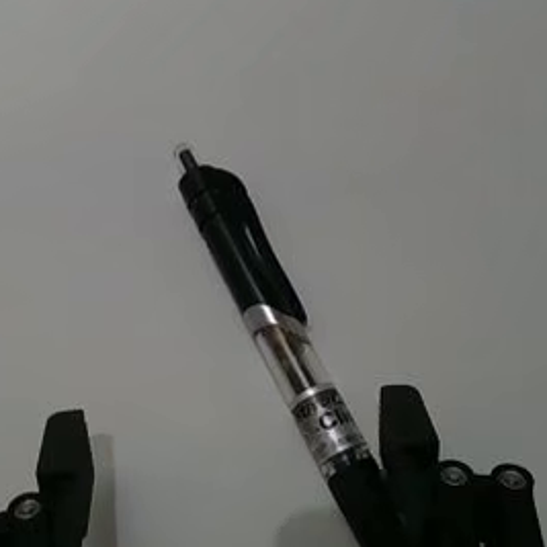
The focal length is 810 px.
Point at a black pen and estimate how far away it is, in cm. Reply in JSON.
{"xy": [214, 195], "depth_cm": 20.8}
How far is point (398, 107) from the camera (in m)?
0.226
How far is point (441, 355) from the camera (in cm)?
18.8
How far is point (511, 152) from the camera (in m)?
0.214
